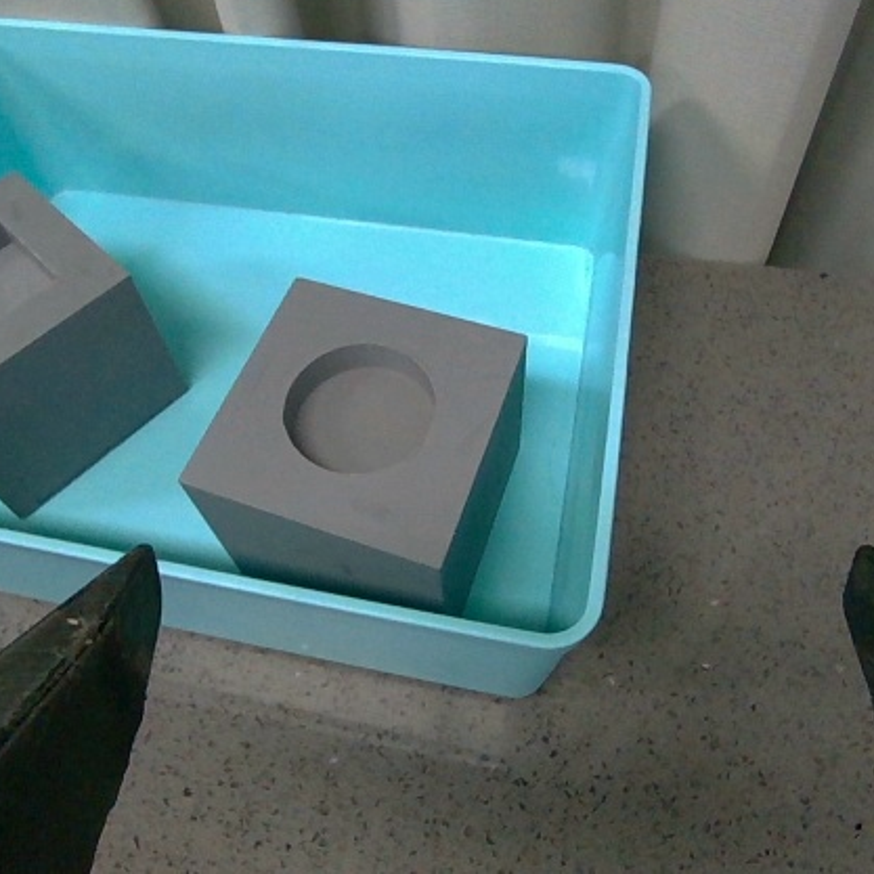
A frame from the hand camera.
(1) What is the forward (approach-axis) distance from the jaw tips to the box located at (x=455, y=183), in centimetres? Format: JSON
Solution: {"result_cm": 32.1}
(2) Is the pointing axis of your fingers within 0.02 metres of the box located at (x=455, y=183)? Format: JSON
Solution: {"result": false}
